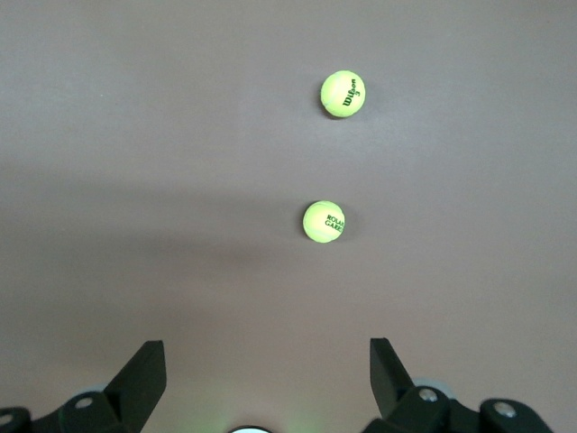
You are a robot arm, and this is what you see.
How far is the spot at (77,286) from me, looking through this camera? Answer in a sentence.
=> From the viewpoint of this photo, the spot at (77,286) is 64.7 centimeters away.
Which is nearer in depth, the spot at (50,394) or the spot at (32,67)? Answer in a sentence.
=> Between the spot at (50,394) and the spot at (32,67), the one more in the foreground is the spot at (32,67).
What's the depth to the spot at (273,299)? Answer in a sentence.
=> Looking through the camera, the spot at (273,299) is about 64.3 centimeters away.
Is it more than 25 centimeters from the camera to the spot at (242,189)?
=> yes
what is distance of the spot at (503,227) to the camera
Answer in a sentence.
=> The spot at (503,227) is at a depth of 60.6 centimeters.
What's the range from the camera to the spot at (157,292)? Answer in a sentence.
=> The z-distance from the camera to the spot at (157,292) is 64.5 centimeters.
